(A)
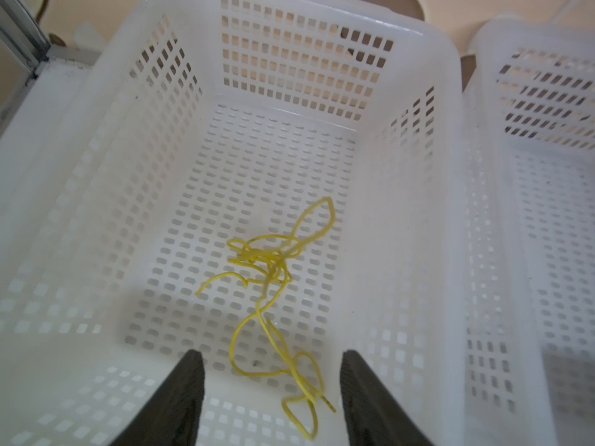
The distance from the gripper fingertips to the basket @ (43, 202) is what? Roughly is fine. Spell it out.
One hundred sixty-three millimetres
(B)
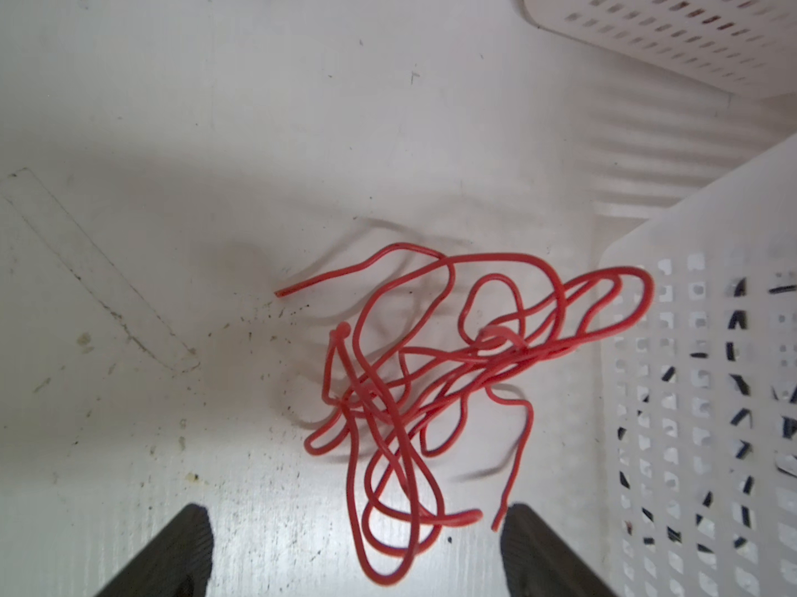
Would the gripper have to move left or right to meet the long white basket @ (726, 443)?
Right
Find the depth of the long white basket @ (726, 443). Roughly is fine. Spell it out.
One hundred thirty-two millimetres
